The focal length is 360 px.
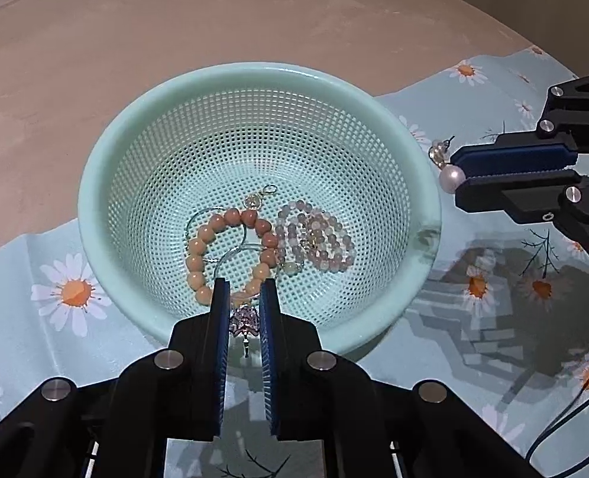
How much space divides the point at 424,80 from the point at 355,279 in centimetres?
26.6

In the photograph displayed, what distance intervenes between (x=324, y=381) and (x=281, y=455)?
153mm

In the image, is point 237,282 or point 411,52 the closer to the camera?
point 237,282

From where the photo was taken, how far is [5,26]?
16.44 inches

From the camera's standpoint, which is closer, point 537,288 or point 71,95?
point 537,288

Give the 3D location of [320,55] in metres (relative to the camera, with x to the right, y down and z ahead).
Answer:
(0.036, -0.209, 0.383)

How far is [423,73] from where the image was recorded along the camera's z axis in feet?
1.259

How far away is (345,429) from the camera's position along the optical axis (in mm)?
64

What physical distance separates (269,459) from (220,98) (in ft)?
0.814

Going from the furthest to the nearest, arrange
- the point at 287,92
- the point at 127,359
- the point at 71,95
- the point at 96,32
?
the point at 96,32 > the point at 71,95 > the point at 287,92 > the point at 127,359

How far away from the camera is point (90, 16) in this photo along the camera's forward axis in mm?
421

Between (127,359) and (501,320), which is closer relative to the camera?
(127,359)

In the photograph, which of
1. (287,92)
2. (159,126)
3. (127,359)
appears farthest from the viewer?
(287,92)

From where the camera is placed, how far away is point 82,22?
0.409m

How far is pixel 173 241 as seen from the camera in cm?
25.0

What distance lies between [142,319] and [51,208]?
0.558 feet

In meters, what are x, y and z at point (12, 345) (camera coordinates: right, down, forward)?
(-0.189, 0.081, 0.188)

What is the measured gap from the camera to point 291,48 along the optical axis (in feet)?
1.270

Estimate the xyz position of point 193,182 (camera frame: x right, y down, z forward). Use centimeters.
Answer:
(-7.9, -4.4, 27.5)

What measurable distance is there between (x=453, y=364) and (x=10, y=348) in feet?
1.009

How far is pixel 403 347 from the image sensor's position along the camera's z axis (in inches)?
9.24

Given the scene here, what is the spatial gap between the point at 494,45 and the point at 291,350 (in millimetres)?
625

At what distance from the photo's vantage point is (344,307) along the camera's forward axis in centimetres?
23.1
